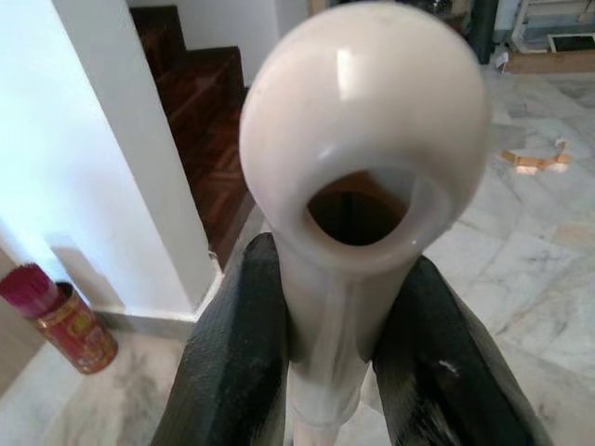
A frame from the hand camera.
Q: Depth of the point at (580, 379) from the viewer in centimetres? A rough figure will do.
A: 81
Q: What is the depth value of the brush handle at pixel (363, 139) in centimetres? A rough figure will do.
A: 6
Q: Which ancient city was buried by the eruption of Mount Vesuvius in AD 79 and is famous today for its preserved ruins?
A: Pompeii was buried by the eruption of Mount Vesuvius in AD 79.
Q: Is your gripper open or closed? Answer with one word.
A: Closed
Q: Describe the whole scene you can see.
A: A cream-coloured handle with a rounded end and a hole in it is held between your dark gripper fingers, indoors above a pale marbled floor. To the left are a white wall, dark reddish-brown wooden steps and a red and yellow container with a dark red top. A few other items lie on the floor farther back.
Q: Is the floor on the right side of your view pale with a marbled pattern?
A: Yes, it is.
